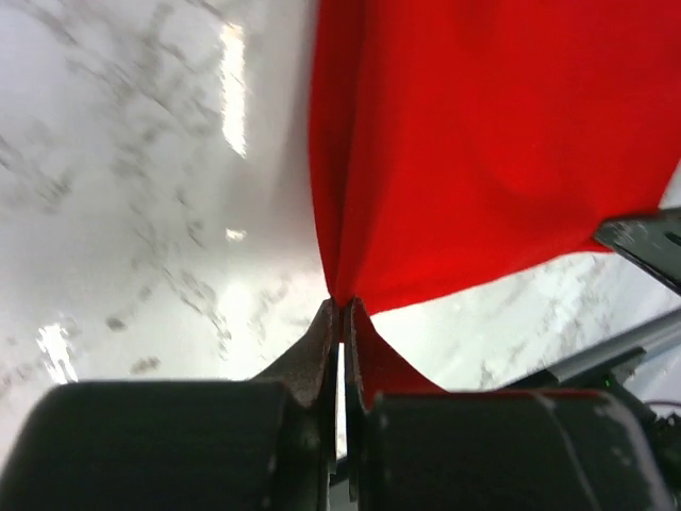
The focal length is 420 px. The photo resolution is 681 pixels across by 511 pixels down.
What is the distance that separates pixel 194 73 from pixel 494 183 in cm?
13.9

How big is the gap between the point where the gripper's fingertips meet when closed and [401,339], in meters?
0.10

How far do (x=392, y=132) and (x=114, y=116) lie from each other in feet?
0.29

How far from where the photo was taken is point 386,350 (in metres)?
0.10

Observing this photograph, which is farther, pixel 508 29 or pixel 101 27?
pixel 508 29

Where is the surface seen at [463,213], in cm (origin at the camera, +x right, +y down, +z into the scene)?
(5.4, -2.0, 19.3)

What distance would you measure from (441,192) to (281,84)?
0.277 feet

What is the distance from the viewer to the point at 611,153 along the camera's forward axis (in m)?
0.23

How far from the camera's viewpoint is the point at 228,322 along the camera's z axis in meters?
0.17

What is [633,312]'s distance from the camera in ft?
1.41

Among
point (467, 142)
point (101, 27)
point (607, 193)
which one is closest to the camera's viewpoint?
point (101, 27)

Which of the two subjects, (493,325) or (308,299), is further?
(493,325)

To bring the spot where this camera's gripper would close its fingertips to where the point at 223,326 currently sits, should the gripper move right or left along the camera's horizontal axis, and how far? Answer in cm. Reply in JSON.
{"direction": "left", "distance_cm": 4.9}

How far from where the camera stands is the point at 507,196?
0.671 ft

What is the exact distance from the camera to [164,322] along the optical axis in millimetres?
156

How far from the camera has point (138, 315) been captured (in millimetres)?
149

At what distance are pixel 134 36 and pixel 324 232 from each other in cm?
8.7

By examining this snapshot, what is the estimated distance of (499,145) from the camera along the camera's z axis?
0.610 feet

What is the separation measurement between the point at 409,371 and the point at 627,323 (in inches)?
18.24

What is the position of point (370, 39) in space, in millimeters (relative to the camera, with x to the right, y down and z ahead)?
(8, -69, 132)

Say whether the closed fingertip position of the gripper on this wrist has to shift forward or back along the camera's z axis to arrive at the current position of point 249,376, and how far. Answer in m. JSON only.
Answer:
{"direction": "forward", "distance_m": 0.048}

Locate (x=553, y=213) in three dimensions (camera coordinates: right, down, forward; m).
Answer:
(0.114, -0.024, 0.228)

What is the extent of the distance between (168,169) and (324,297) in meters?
0.09

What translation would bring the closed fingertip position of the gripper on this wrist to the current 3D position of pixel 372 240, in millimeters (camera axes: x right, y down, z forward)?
(13, -26, 23)

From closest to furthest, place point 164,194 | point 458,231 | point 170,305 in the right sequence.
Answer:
point 164,194, point 170,305, point 458,231

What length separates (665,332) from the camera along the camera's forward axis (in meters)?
0.54

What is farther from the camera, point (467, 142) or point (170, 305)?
point (467, 142)
